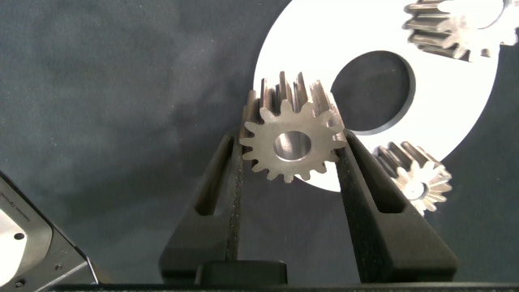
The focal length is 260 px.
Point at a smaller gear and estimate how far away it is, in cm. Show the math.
Position in the image: (420, 177)
Opposite edges: (391, 142), (442, 202)
Span in pixels = sqrt((442 - 391)^2 + (202 - 142)^2) = 79 px
Real span ≈ 4.4 cm
Depth = focal length * real span / span in pixels = 260 * 4.4 / 79 = 14.5 cm
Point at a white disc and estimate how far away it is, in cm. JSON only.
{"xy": [327, 32], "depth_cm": 13.8}
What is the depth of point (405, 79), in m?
0.154
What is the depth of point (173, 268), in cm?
6.4
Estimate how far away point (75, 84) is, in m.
0.156
